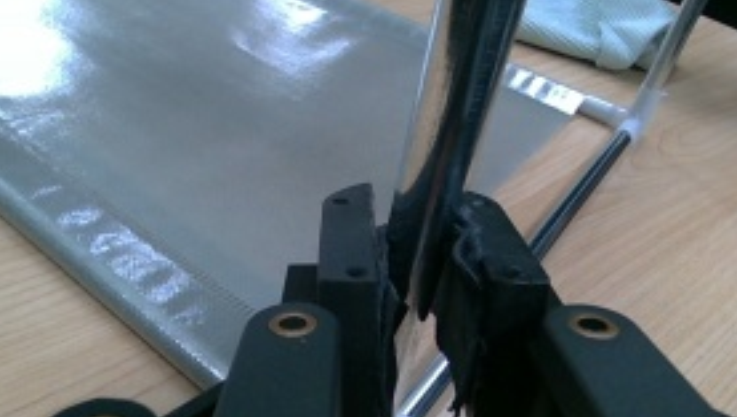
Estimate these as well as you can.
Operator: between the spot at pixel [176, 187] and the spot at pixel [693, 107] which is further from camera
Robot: The spot at pixel [693, 107]
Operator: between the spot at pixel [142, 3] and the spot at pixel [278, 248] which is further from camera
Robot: The spot at pixel [142, 3]
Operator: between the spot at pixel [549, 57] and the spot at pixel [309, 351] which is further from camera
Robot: The spot at pixel [549, 57]
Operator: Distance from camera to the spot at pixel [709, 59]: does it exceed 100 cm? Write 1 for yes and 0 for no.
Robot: 0
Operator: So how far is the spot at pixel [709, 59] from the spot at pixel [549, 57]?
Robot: 14.7 cm
